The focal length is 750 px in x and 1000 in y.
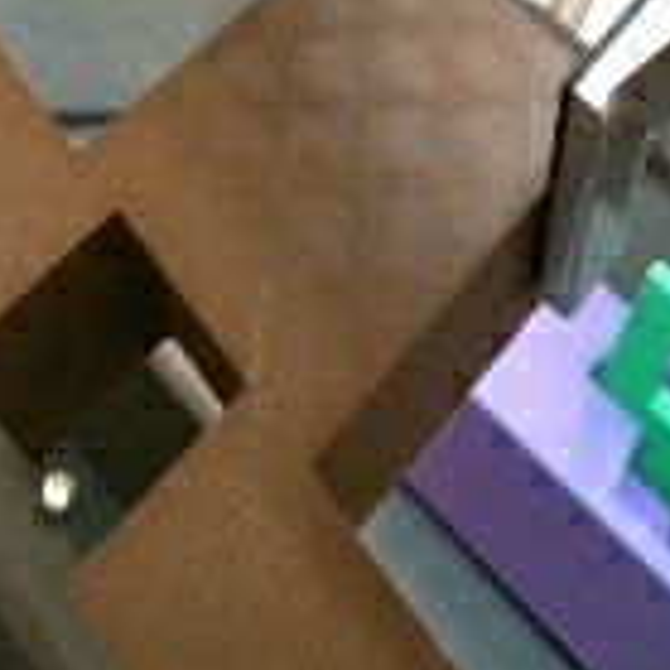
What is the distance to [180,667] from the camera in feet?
0.310

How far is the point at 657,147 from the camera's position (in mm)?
107

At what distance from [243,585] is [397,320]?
3.6 cm

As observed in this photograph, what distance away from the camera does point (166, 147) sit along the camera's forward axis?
13.0 cm

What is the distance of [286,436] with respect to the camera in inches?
4.19

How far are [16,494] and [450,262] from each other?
0.197 meters

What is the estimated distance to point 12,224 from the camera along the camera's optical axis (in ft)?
0.410

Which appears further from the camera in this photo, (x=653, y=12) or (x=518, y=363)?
(x=518, y=363)

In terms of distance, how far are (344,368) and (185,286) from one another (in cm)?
2.8

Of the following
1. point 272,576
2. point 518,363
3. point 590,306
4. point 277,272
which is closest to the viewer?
point 272,576

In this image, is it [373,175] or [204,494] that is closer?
[204,494]

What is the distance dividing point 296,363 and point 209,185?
0.100ft

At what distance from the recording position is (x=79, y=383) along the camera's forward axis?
14.0 cm

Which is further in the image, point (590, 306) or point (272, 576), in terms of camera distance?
point (590, 306)

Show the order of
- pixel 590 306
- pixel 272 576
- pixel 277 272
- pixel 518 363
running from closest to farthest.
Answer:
pixel 272 576 → pixel 277 272 → pixel 518 363 → pixel 590 306

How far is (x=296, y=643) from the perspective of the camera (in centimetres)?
9.4

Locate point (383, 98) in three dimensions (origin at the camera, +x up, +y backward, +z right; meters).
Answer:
(0.031, -0.131, 0.009)

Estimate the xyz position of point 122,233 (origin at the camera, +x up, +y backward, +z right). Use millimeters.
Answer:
(13, -130, -35)

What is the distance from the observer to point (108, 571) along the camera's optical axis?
0.100 m

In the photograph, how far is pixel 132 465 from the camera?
27.6 cm

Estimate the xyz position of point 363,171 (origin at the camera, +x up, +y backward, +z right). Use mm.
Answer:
(21, -125, 5)

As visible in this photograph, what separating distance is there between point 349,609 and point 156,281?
5.8 cm

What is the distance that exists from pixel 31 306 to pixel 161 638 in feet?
0.161
